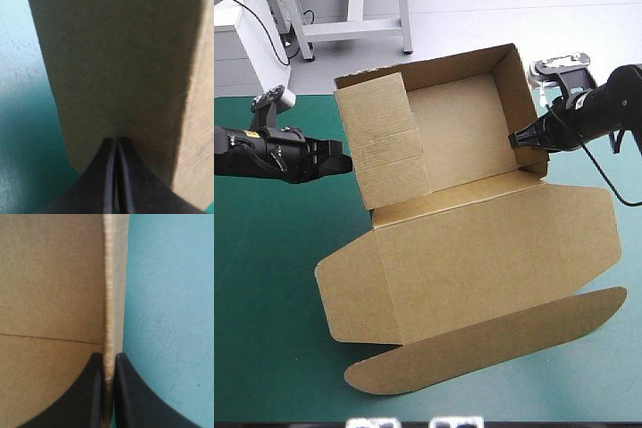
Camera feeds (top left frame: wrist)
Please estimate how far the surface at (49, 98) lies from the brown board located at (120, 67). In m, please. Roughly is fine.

~0.29 m.

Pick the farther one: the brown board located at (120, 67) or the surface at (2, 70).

The surface at (2, 70).

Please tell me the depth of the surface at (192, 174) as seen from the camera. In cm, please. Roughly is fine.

~12 cm.

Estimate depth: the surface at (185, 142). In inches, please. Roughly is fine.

~4 in.

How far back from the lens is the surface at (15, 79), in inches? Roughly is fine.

~14 in.

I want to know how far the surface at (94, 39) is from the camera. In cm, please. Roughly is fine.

~11 cm.

